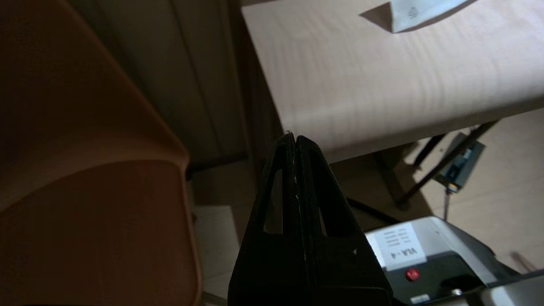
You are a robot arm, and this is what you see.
What's the straight distance from the table at (387, 90) over to pixel (189, 98) in mm? 646
Which is nearer to us in this shot, the table at (387, 90) or pixel (157, 28)? table at (387, 90)
Compute the depth of pixel (150, 185) in camera coordinates. Measure in mm. 626
what is distance of pixel (295, 77) to the camera
Measure in mm. 330
